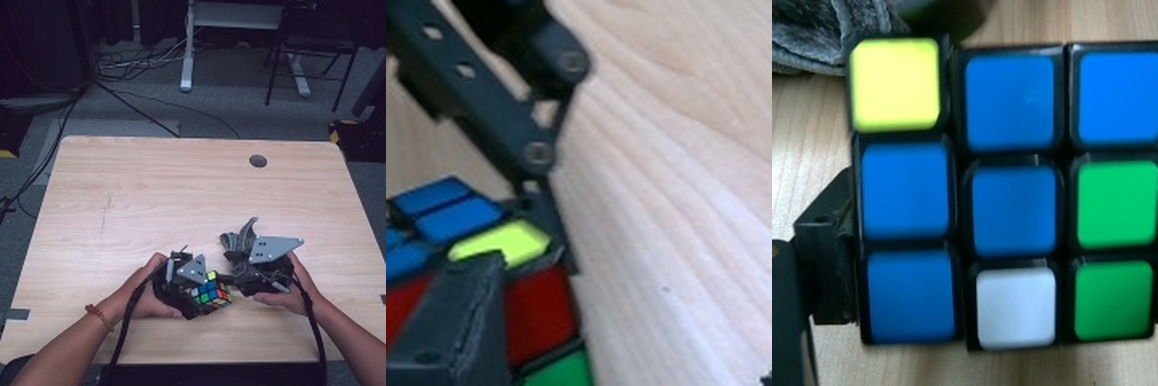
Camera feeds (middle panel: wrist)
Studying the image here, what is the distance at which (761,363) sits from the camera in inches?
7.06

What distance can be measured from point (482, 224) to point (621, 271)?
8.6cm

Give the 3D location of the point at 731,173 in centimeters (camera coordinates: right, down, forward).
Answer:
(5.5, -0.6, 23.2)

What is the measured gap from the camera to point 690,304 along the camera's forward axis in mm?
192

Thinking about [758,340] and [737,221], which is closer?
[758,340]

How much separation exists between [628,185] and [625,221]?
17 millimetres

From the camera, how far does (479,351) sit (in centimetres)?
7.2

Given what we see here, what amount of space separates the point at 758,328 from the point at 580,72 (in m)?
0.09

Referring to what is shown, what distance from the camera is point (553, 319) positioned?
112 mm

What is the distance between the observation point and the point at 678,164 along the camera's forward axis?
23.4 centimetres

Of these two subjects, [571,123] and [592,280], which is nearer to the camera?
[592,280]

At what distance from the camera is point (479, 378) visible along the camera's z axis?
0.07 metres

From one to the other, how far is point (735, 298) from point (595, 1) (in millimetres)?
170

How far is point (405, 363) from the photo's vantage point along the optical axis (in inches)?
2.55

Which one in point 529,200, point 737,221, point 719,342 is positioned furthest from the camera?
point 737,221

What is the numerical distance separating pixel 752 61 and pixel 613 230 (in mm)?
116

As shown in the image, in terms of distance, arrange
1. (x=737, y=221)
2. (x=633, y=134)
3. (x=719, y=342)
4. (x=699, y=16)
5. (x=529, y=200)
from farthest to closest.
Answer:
(x=699, y=16)
(x=633, y=134)
(x=737, y=221)
(x=719, y=342)
(x=529, y=200)

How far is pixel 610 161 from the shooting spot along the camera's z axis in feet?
0.77

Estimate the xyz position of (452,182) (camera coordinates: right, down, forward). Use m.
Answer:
(-0.027, -0.002, 0.141)

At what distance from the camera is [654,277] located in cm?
19.9

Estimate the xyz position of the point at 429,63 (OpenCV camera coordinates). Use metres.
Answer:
(-0.031, -0.026, 0.137)

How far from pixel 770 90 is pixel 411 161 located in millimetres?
145

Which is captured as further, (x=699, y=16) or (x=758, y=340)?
(x=699, y=16)
